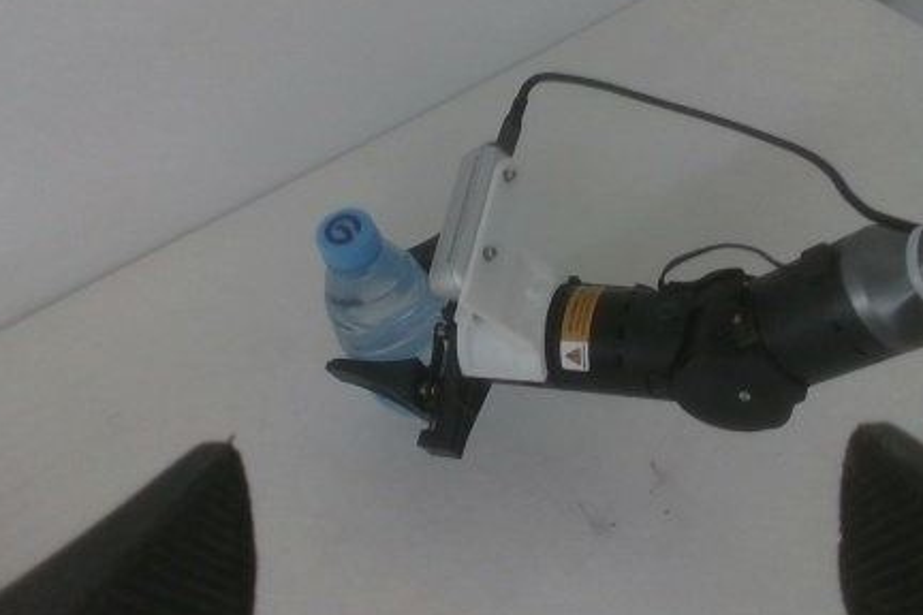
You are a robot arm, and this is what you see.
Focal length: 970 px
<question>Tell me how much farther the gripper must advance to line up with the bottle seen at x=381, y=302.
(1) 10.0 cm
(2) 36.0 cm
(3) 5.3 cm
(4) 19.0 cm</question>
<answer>2</answer>
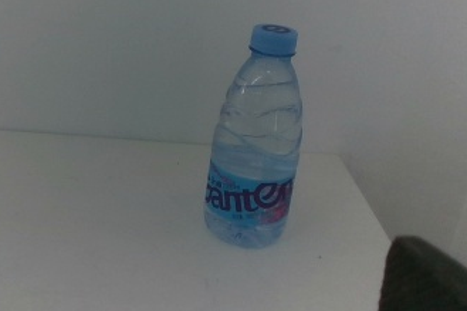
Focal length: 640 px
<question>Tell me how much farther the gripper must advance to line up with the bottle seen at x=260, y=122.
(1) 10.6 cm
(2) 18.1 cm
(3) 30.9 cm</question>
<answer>3</answer>
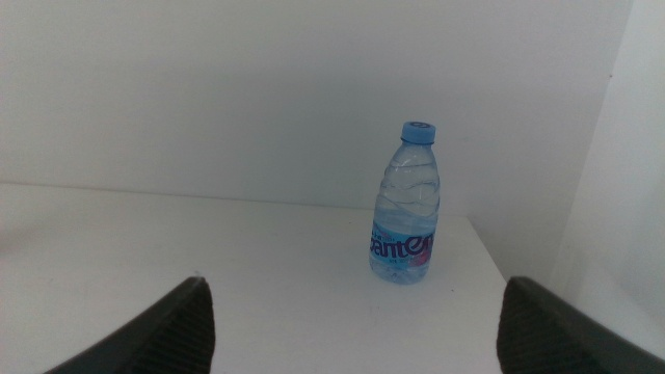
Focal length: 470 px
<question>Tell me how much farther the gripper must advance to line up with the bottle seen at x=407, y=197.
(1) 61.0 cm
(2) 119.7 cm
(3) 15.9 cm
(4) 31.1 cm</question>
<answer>4</answer>
